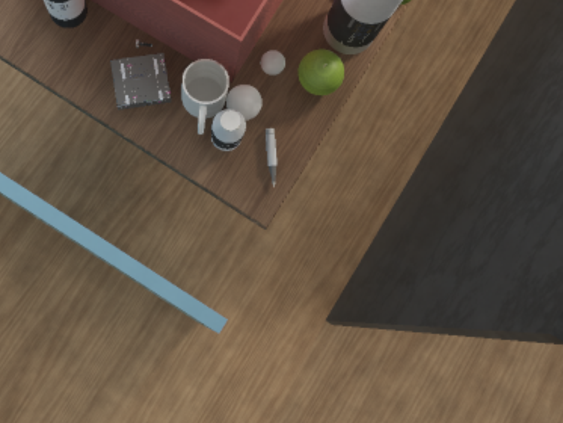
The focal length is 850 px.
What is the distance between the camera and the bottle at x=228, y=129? 1.25 m
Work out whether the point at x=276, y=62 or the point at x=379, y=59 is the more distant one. The point at x=379, y=59
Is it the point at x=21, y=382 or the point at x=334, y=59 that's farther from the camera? The point at x=21, y=382
